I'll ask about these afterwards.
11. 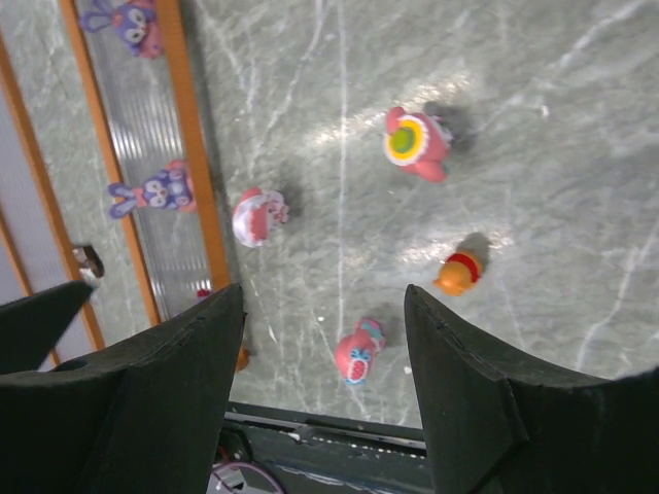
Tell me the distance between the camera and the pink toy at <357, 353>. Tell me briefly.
36.3 cm, roughly.

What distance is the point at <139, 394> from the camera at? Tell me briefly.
7.2 cm.

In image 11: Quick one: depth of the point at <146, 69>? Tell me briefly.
It's about 45.2 cm away.

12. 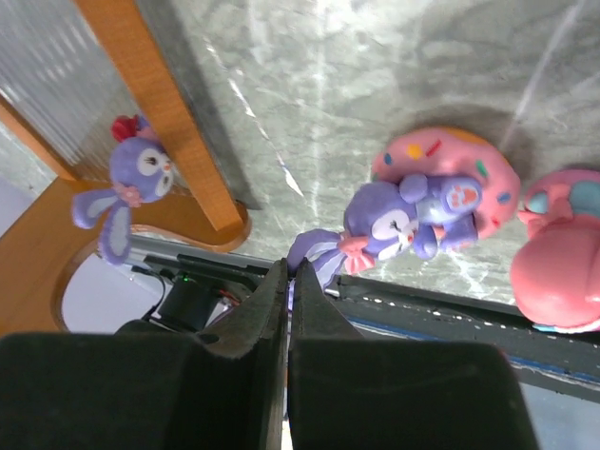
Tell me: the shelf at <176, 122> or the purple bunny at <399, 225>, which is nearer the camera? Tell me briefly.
The purple bunny is closest.

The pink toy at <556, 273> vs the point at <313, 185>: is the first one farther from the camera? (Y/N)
N

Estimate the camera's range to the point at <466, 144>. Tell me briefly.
14.1 cm or so.

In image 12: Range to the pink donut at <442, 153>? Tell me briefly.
I'd say 14.3 cm.

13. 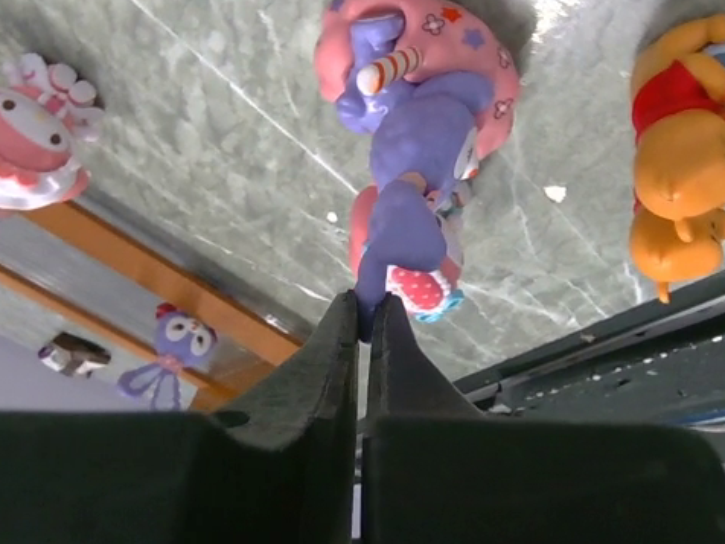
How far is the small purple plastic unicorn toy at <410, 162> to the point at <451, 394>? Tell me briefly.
They're about 7.7 cm apart.

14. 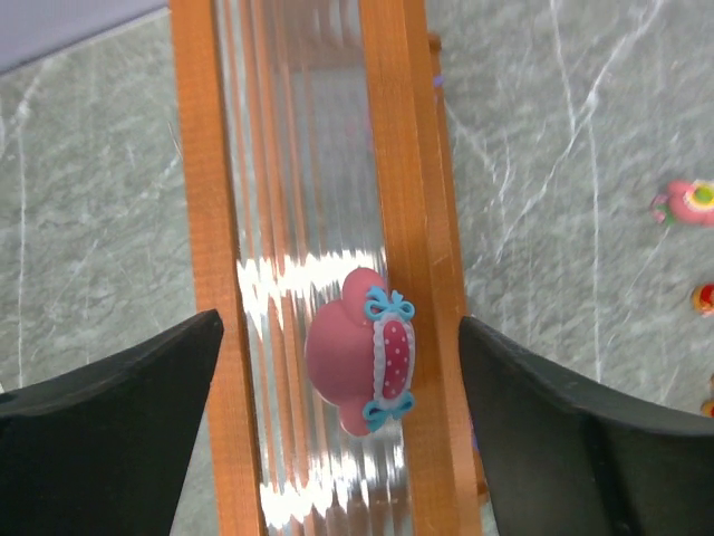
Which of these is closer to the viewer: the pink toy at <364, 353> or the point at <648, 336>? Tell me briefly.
The pink toy at <364, 353> is closest.

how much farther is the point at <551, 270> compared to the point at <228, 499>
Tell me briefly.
About 29.6 cm further away.

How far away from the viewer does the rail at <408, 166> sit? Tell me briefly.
Maybe 19.1 cm.

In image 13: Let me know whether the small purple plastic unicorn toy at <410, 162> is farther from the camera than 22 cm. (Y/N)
N

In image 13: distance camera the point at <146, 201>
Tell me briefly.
About 32.9 cm from the camera.

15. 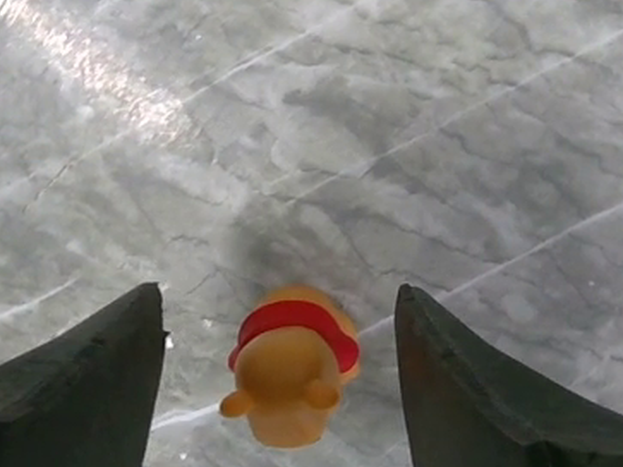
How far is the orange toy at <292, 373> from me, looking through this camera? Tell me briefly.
Roughly 14.1 cm from the viewpoint.

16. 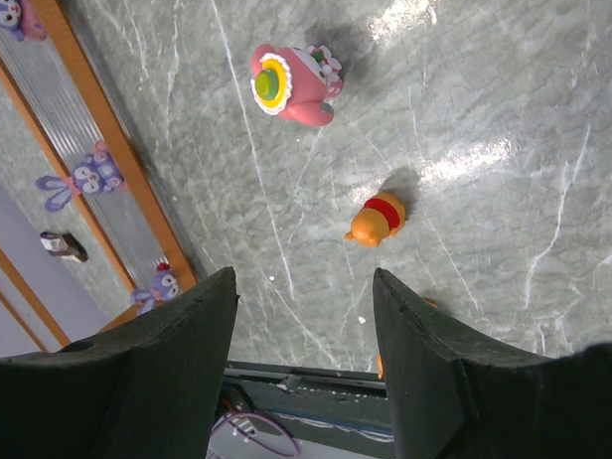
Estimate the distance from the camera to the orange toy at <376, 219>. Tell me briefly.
Its depth is about 25.6 cm.

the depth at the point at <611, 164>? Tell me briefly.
19.7 cm, roughly.

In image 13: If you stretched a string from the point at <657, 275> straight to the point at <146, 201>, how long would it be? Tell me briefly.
Estimated: 26.3 cm.

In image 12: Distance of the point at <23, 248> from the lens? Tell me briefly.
Looks like 28.7 cm.

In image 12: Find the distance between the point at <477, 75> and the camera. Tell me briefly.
Estimated at 12.9 cm.

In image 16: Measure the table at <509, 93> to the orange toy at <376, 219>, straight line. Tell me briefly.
It comes to 10.5 cm.

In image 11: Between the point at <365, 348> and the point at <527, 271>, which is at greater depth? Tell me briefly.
The point at <365, 348>, by depth.

